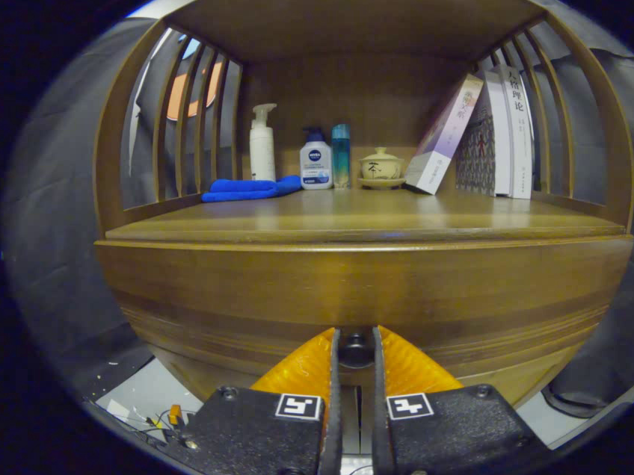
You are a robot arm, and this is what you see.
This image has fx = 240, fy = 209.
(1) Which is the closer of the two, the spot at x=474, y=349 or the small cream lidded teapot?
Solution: Going with the spot at x=474, y=349.
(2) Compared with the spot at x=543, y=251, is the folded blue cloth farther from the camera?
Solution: yes
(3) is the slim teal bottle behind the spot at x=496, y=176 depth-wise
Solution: yes
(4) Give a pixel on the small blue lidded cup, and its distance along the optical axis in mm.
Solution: I don't see a small blue lidded cup.
